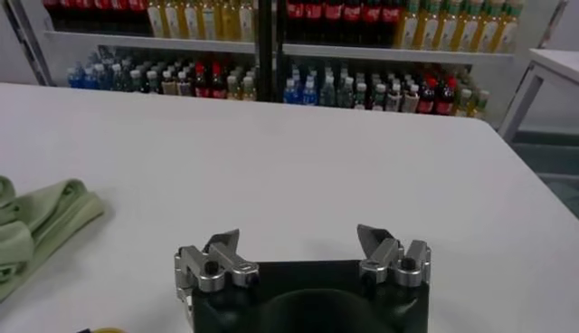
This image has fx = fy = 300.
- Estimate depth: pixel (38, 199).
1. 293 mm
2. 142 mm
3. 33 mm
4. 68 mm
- 1.
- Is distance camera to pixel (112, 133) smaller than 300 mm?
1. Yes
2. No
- 2.
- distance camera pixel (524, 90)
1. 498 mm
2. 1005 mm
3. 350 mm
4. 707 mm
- 2.
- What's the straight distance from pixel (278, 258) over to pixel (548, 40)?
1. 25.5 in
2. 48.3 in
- 2.
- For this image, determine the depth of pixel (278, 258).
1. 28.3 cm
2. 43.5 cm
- 1.
